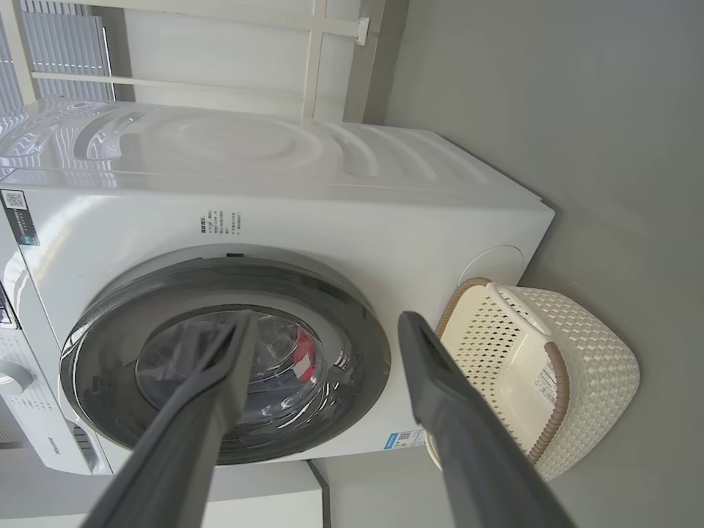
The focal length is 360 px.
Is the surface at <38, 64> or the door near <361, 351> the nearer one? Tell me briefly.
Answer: The door near <361, 351> is closer.
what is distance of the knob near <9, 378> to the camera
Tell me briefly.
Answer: Somewhere near 45.4cm.
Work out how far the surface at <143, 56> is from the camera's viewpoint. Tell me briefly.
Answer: Close to 115.7cm.
